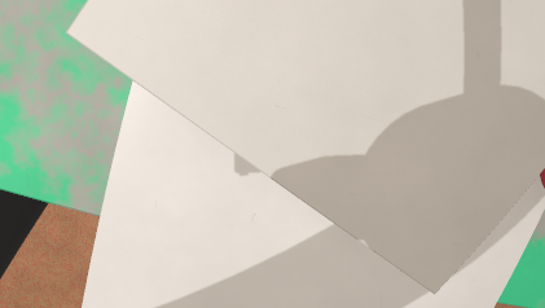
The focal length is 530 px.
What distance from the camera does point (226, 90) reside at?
0.230m

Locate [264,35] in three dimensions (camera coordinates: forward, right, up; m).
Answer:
(0.224, -0.003, 0.051)

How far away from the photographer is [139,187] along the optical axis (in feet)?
1.086

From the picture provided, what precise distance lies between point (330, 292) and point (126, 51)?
23.5cm

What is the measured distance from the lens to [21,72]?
0.299 meters

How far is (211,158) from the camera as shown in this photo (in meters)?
0.331

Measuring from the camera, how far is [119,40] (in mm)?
217

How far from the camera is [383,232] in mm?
262

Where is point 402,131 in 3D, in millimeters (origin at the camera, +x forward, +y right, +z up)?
(246, 62, 11)

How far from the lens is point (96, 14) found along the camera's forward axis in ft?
0.697

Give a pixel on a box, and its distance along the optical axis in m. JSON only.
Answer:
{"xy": [365, 35], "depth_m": 0.229}

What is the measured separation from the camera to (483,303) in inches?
15.58
